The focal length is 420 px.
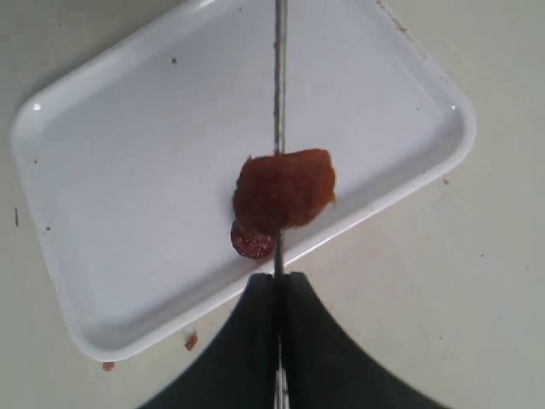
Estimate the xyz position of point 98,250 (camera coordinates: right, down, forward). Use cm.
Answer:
(-10.7, 4.0, 26.3)

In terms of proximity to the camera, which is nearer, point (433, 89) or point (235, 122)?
point (433, 89)

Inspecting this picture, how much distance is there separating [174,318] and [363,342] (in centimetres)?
10.3

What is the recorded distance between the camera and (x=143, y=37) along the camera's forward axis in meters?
0.294

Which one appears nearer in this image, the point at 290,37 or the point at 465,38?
the point at 465,38

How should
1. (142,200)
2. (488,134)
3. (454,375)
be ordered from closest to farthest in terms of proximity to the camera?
(454,375) < (488,134) < (142,200)

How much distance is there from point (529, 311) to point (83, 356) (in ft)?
0.794

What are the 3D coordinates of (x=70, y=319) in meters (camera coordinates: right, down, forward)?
(-0.118, 0.078, 0.250)

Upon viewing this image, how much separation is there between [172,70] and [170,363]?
0.187 metres

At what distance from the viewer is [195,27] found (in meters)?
0.295

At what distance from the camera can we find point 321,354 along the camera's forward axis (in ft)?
0.250

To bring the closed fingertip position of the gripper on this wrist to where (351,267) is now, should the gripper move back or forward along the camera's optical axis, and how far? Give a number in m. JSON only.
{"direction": "forward", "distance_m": 0.110}

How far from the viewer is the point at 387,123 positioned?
248 millimetres

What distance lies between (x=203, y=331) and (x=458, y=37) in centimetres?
22.9

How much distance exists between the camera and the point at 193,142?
270 millimetres

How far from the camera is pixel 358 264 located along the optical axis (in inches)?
9.05

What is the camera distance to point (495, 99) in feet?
0.790

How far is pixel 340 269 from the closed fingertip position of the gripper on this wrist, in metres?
0.117

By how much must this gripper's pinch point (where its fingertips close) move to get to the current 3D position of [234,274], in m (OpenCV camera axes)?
(-0.022, 0.016, 0.118)

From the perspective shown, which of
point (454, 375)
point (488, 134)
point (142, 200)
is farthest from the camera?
point (142, 200)

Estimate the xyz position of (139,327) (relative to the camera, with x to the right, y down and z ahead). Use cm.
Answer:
(-7.5, 8.1, 24.3)

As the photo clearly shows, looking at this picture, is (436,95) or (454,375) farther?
(436,95)

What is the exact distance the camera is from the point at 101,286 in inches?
10.08

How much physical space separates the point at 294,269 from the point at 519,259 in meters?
0.115

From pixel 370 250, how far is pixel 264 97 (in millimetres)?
116

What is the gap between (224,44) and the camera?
288 mm

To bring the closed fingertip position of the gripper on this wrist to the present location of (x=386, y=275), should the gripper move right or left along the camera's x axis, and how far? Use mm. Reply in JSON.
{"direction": "right", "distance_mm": 60}
